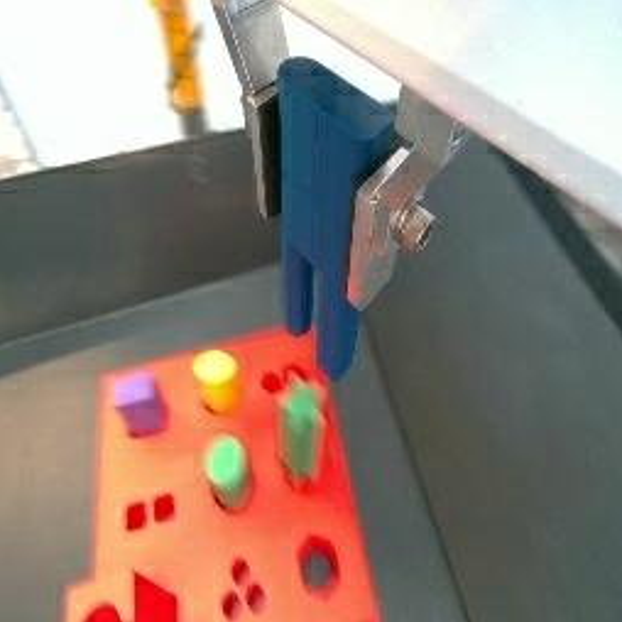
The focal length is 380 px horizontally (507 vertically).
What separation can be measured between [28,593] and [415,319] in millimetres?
442

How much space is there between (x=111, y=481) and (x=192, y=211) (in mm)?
239

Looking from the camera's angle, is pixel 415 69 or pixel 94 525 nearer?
pixel 415 69

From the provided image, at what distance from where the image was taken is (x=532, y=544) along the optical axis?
328 mm

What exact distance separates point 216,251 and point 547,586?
431 mm

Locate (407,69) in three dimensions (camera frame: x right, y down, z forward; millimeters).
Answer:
(19, -35, 74)

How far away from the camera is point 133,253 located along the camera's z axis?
462mm

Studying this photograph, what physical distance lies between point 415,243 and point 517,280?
313 mm

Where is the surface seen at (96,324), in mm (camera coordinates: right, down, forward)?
(-276, 13, 484)

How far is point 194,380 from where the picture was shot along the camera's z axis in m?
0.402

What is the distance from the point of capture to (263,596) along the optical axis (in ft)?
1.076

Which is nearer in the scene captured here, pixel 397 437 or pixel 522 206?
pixel 522 206

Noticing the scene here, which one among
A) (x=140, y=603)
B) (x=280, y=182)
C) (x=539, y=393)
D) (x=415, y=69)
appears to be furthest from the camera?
(x=539, y=393)

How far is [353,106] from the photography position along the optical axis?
0.363ft

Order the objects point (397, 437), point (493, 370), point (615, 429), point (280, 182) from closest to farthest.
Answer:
point (280, 182)
point (615, 429)
point (493, 370)
point (397, 437)

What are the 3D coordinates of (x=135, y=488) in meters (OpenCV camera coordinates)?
(-0.163, 0.124, 0.351)

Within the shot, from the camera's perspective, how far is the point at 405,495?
16.04 inches

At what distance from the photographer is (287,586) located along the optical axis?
1.055 ft

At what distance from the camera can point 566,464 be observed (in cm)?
32.0

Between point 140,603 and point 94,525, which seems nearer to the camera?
point 140,603

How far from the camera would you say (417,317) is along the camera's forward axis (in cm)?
44.3

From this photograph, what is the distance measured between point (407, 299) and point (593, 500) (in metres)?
0.223

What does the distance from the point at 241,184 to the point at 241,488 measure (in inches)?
10.39
